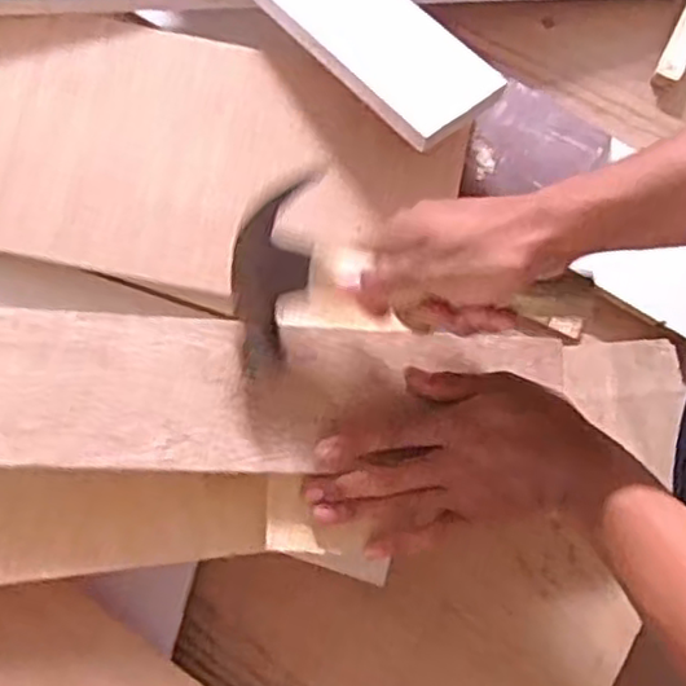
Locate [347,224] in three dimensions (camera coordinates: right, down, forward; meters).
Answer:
(0.003, -0.088, 0.599)

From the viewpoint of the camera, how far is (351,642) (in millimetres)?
610

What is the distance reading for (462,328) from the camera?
483 mm

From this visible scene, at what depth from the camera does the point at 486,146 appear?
0.62 metres

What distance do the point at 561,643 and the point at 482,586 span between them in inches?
2.71

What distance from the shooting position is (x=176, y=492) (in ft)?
1.77

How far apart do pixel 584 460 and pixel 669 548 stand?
0.08 m

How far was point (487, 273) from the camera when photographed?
44.2 centimetres

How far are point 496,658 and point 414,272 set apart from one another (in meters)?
0.32

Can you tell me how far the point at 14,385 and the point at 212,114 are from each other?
25.0 centimetres

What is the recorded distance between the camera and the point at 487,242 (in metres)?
0.44

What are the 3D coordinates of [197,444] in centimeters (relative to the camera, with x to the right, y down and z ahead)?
(-9.1, 6.3, 51.4)

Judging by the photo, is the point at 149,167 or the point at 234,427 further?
the point at 149,167

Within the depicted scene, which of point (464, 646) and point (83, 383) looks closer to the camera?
point (83, 383)

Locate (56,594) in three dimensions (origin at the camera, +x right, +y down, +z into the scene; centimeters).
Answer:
(-19.1, 16.7, 54.9)

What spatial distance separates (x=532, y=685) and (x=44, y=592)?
350mm

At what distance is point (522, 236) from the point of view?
1.437ft

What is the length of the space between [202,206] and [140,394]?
16.7 cm

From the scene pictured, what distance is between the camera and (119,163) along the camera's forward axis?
1.992ft

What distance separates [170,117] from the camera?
0.61 m

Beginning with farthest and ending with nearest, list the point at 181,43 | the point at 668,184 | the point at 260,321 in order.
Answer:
the point at 181,43
the point at 260,321
the point at 668,184

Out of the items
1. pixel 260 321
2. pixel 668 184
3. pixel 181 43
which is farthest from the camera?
pixel 181 43

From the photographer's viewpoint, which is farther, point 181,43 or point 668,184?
point 181,43
